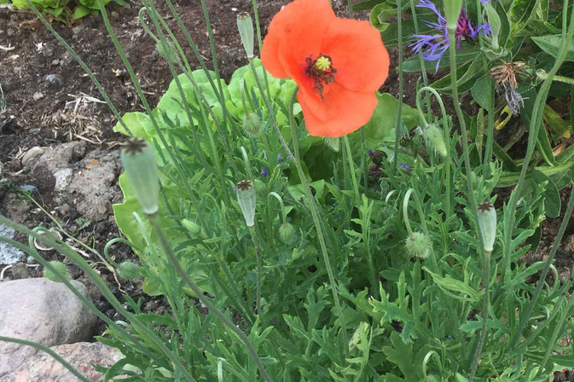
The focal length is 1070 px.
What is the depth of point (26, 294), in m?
0.744
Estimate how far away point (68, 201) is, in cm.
87.3
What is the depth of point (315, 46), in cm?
51.1
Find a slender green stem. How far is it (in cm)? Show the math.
Location: (315, 219)
Opposite edges: (293, 91), (346, 350)
Size in pixels = √((346 − 293)² + (350 − 91)²) = 264 px
Actual size ≈ 12.1 cm
Distance = focal length × actual size / size in pixels = 1070 × 12.1 / 264 = 49.0 cm
